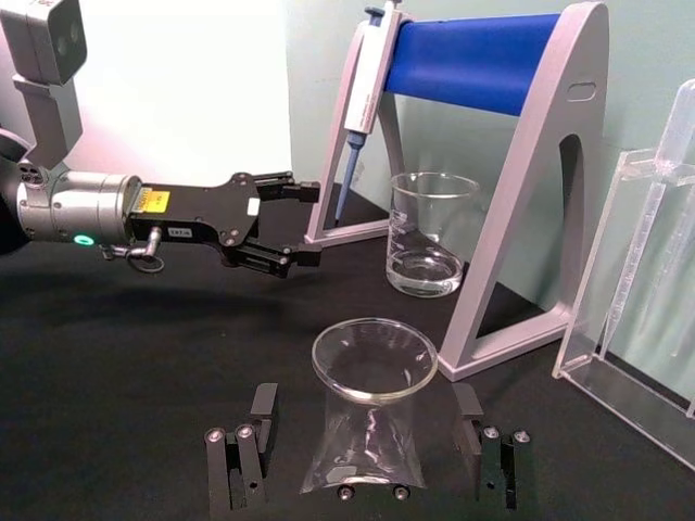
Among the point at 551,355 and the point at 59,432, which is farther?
the point at 551,355

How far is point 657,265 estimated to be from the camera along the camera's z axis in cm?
33.6

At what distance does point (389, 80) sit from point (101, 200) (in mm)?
294

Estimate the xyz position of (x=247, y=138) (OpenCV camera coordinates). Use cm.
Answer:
(-23.8, -29.9, 104.1)

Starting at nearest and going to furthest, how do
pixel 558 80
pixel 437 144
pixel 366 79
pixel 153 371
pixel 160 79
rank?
pixel 558 80, pixel 153 371, pixel 366 79, pixel 437 144, pixel 160 79

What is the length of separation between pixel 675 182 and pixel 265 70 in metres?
0.915

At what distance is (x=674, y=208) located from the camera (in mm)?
312

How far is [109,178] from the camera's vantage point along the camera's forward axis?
0.325 metres

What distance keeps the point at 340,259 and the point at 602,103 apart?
0.327m

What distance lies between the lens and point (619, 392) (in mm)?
332

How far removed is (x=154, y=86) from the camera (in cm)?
91.9

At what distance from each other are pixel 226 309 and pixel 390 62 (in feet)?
0.992

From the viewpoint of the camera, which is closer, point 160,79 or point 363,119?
point 363,119

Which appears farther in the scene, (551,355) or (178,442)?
(551,355)

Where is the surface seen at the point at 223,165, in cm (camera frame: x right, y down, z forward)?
(-29.9, -23.5, 105.1)

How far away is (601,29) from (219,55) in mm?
858

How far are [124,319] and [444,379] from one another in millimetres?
310

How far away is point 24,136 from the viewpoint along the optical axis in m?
0.875

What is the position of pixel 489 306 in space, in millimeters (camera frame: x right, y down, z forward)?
(153, 49, 453)

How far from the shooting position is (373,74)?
1.417 feet

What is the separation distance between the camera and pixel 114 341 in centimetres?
38.9

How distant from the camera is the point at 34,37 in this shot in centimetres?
22.3

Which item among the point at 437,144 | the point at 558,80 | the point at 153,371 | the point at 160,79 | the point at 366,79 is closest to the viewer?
the point at 558,80
